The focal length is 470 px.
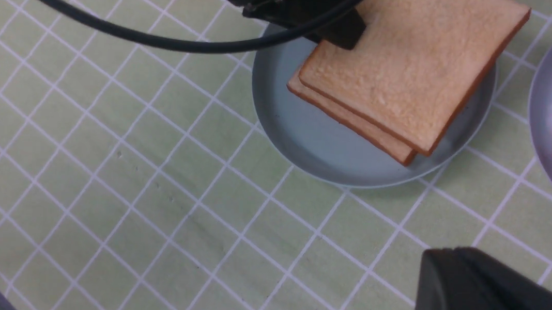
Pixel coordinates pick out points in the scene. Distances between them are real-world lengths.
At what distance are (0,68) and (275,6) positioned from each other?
32.5cm

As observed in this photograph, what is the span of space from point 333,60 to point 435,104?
3.21 inches

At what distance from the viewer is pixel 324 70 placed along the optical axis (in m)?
0.36

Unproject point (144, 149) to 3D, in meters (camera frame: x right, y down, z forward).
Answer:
(-0.117, -0.005, 0.417)

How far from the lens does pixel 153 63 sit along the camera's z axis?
439 millimetres

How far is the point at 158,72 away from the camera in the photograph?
43.5 centimetres

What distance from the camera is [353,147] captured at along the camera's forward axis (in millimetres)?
377

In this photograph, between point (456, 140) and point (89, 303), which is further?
point (89, 303)

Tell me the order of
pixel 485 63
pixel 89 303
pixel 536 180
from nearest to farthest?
1. pixel 485 63
2. pixel 536 180
3. pixel 89 303

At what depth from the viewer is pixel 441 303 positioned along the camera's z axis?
3.50 inches

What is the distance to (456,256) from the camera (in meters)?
0.10

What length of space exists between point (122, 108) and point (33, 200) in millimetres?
118

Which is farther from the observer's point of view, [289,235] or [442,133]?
[289,235]

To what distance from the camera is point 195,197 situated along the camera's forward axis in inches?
15.56

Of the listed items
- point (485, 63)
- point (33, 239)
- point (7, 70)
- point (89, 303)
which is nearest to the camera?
point (485, 63)

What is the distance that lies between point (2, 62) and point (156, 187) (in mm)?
224

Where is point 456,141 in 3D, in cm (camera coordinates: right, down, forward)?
(13.4, -1.0, 35.4)

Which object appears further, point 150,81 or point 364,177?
point 150,81

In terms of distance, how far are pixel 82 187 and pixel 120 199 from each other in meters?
0.04

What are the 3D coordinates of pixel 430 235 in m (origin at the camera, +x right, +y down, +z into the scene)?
(0.114, 0.060, 0.349)

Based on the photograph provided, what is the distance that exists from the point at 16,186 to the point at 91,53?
0.473 ft

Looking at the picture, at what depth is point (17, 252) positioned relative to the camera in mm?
416

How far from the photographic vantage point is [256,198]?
0.38 m
